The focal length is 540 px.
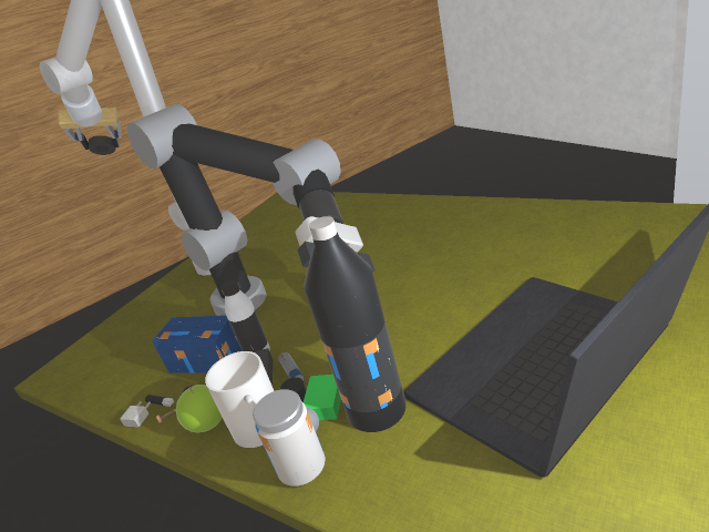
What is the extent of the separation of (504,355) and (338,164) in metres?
0.426

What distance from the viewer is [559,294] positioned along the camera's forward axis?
0.896 meters

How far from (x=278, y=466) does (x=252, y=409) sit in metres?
0.081

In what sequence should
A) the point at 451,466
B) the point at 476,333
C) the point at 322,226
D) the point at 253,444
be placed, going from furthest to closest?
the point at 476,333
the point at 253,444
the point at 451,466
the point at 322,226

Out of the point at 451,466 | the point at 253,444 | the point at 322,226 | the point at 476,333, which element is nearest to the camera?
the point at 322,226

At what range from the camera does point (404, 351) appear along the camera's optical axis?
0.882 metres

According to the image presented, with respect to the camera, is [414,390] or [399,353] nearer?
[414,390]

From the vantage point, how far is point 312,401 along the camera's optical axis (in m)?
0.798

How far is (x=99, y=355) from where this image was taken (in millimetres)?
1088

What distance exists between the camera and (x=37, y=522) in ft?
6.004

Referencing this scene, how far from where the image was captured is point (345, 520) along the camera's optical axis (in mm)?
650

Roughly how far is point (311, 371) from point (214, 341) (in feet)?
0.562

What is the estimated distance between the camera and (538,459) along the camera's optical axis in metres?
0.645

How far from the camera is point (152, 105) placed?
1.065 metres

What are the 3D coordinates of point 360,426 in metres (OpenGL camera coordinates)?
(0.009, -0.224, -0.756)

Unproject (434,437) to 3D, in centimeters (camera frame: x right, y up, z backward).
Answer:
(10.7, -22.9, -72.3)

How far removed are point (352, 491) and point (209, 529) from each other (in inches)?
46.62

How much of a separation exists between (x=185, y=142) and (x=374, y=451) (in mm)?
597

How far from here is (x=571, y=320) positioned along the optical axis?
0.834 meters

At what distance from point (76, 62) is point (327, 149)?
1.746 feet

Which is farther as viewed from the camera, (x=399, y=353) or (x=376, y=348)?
(x=399, y=353)

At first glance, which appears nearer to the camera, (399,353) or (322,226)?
(322,226)

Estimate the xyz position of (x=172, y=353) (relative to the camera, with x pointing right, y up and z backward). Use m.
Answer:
(-0.319, -0.152, -0.947)
